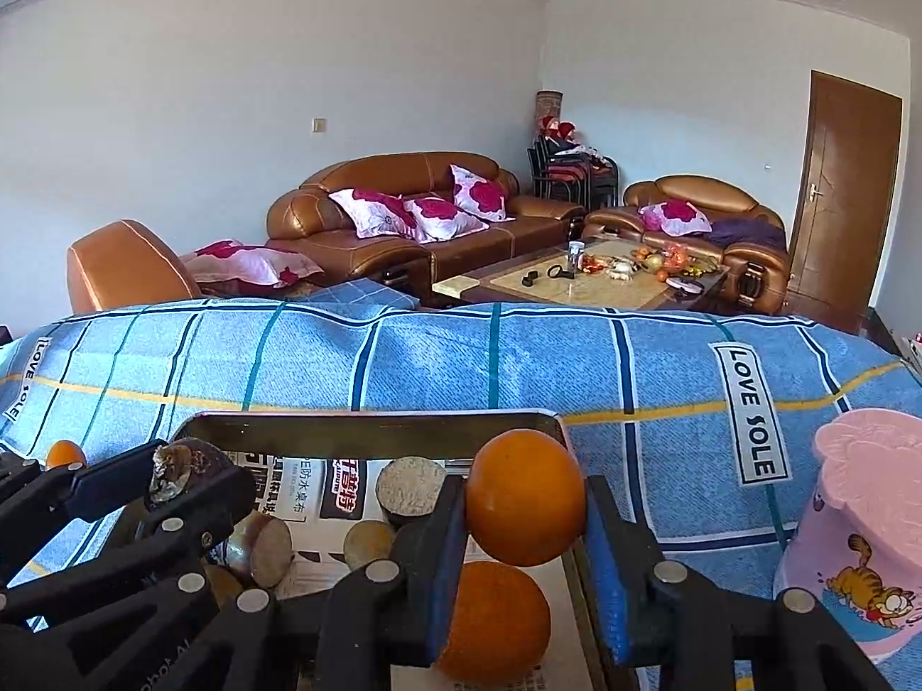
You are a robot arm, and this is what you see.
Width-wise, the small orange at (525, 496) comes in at 3 centimetres.
